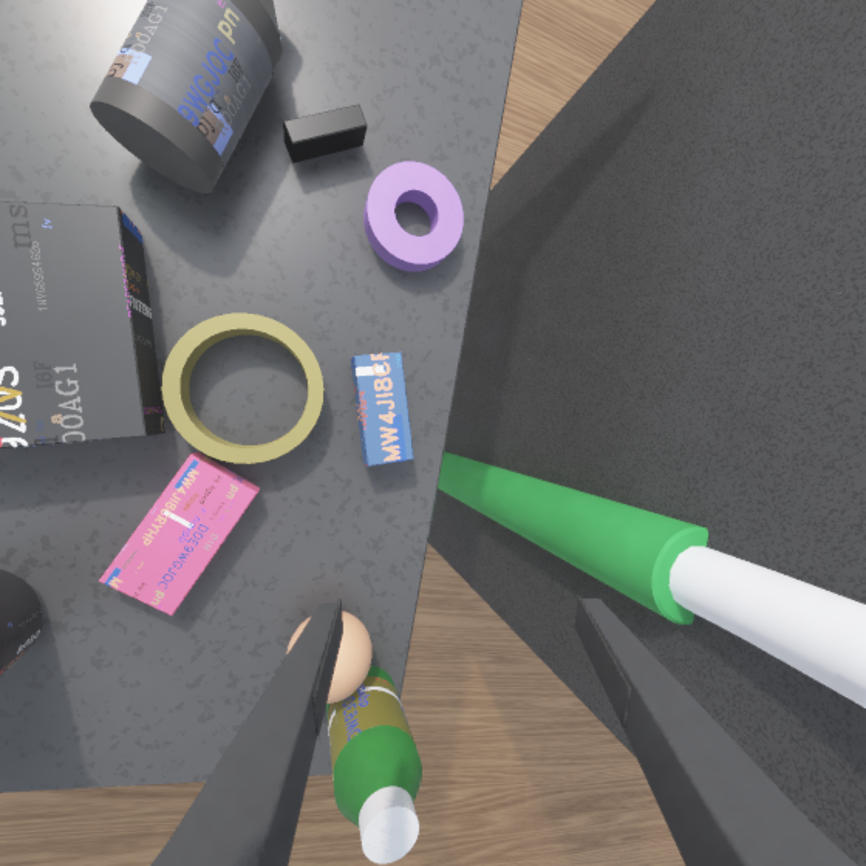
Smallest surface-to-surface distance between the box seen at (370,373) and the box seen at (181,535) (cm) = 7
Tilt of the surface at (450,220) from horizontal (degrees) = 0
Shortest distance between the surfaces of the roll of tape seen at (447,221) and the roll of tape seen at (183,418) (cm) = 9
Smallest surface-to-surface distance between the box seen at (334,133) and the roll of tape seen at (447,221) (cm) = 3
